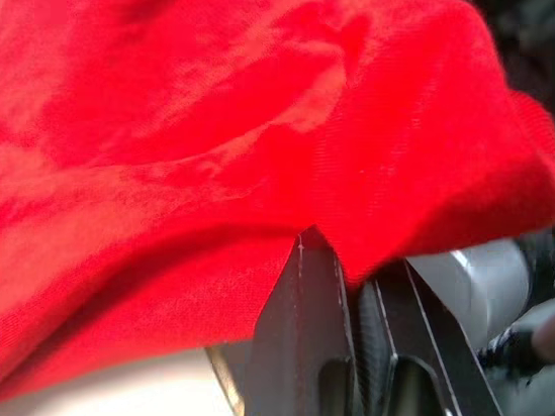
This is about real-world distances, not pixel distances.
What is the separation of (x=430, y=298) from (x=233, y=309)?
0.049 m

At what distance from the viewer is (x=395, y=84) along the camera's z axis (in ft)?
0.218

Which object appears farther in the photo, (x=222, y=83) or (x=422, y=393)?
(x=222, y=83)

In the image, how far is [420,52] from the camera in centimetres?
6.5

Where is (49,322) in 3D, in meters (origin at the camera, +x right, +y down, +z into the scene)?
(-0.062, 0.031, 0.109)

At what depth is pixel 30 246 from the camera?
118mm

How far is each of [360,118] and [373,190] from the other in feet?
0.043

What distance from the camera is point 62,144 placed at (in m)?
0.136

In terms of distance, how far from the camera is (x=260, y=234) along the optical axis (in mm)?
101

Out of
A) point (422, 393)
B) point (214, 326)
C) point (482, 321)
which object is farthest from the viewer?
point (482, 321)

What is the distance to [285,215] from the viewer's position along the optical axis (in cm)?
9.7

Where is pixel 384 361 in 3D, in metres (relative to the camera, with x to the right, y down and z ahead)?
(0.016, 0.024, 0.061)

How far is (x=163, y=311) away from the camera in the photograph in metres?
0.104

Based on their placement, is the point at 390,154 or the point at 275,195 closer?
the point at 390,154

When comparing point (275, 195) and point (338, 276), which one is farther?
point (275, 195)

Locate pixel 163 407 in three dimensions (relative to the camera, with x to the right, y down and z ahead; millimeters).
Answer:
(-34, 60, 120)

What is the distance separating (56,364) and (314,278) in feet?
0.287

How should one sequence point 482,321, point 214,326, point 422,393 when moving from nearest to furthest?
point 422,393 → point 214,326 → point 482,321

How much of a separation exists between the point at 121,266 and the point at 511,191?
9.3 cm

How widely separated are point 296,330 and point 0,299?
0.092 m

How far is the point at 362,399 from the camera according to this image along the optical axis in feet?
0.207

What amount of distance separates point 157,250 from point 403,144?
0.071m

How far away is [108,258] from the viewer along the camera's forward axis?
0.346 ft
